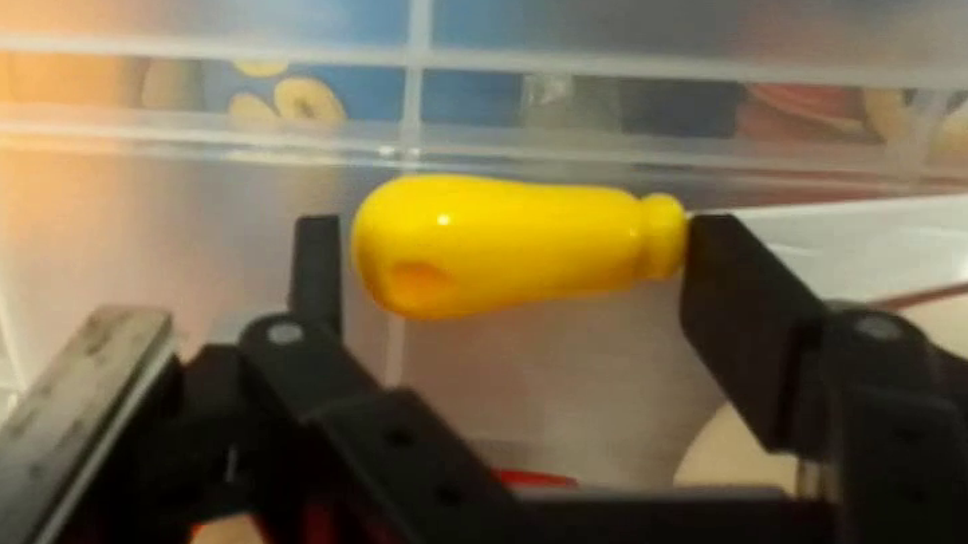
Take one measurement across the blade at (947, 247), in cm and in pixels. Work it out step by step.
Physical size ≈ 1.6 cm
Endpoints: (944, 195), (950, 286)
Apparent size = sqrt((950 - 944)^2 + (286 - 195)^2) = 91 px
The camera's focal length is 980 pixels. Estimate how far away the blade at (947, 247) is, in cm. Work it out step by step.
Distance from the camera = focal length * physical size / apparent size = 980 * 1.6 / 91 = 17.2 cm
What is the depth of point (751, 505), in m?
0.092
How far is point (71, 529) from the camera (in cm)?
9.2
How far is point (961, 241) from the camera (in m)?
0.168
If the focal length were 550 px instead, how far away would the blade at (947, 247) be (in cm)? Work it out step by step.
Distance from the camera = focal length * physical size / apparent size = 550 * 1.6 / 91 = 9.7 cm
